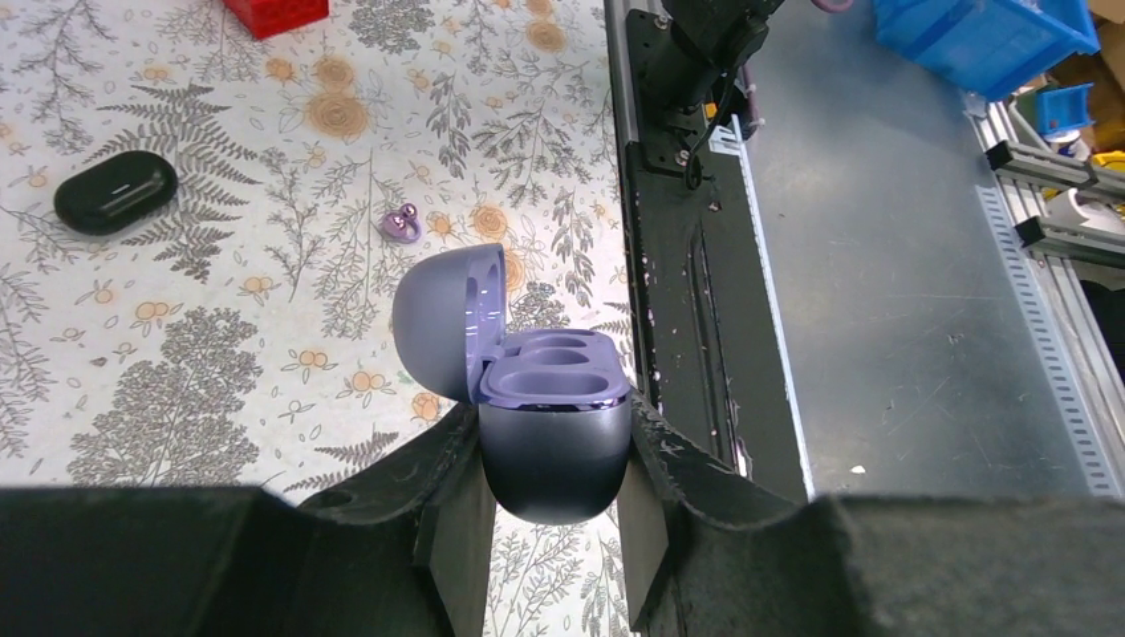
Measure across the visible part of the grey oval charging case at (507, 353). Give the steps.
Real span ≈ 5.3 cm
Edges: (439, 255), (611, 502)
Apparent span = sqrt((611 - 439)^2 + (502 - 255)^2) = 301 px
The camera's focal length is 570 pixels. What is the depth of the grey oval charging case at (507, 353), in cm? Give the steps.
Depth = focal length * real span / apparent span = 570 * 5.3 / 301 = 10.0 cm
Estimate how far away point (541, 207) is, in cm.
46.5
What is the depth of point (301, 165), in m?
0.410
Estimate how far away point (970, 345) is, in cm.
57.0
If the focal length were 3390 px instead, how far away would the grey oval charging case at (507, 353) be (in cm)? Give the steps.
Depth = focal length * real span / apparent span = 3390 * 5.3 / 301 = 59.7 cm
